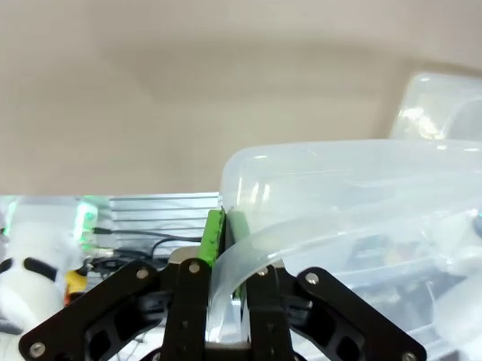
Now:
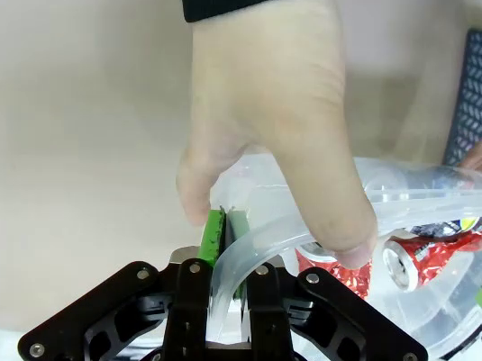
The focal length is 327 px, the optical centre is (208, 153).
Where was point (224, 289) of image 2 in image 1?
moved
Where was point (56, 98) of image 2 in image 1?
out of view
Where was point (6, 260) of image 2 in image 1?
[49, 53]
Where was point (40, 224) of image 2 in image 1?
out of view
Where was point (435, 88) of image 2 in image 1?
out of view
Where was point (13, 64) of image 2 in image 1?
out of view
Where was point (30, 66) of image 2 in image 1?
out of view
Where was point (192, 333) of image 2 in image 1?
on the gripper
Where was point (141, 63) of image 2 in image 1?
out of view
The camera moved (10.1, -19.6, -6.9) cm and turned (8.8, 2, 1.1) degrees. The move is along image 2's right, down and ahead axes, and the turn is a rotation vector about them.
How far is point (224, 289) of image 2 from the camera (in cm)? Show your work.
Same point in image 1: it moved, so can't triangulate
Depth by eye: about 11.1 cm
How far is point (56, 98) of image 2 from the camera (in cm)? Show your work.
Same point in image 1: out of view, so can't triangulate
Depth by eye: about 29.0 cm
